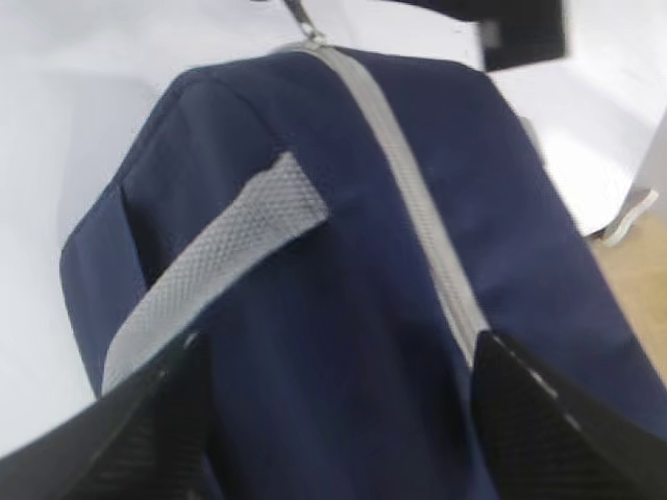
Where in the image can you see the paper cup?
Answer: not in frame
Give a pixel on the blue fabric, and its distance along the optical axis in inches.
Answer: (343,313), 5 in
